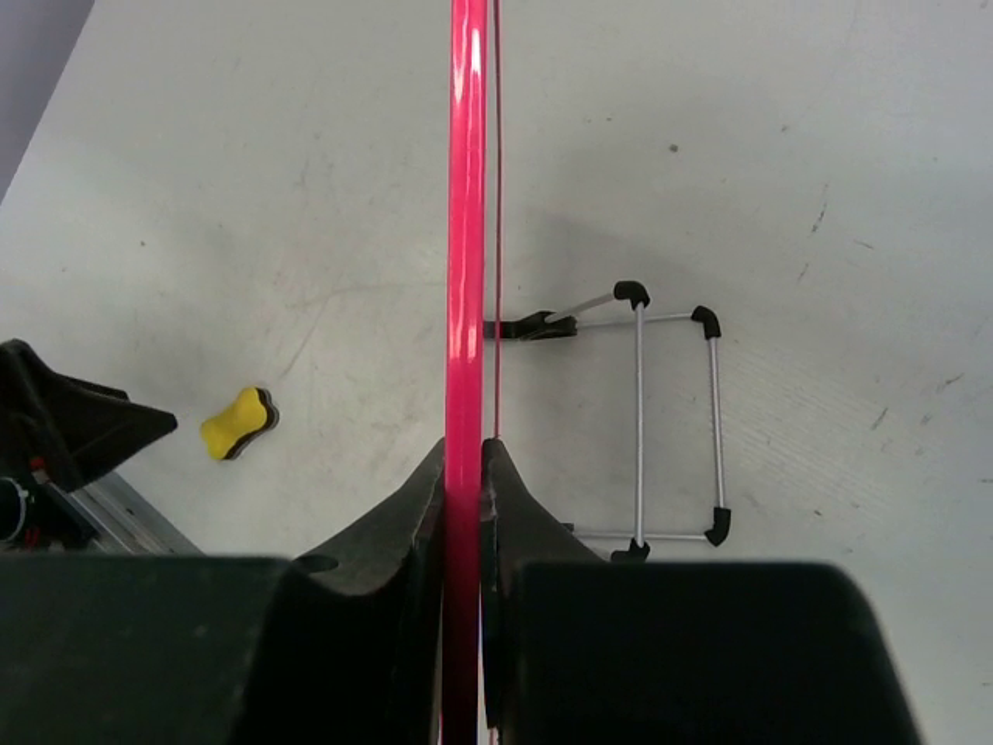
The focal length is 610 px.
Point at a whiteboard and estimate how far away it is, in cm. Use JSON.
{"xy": [357, 187], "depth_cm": 53.4}
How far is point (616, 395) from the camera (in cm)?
43.1
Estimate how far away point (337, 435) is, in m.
0.51
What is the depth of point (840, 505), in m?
0.37
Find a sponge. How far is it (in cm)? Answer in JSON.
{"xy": [238, 424], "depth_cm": 52.7}
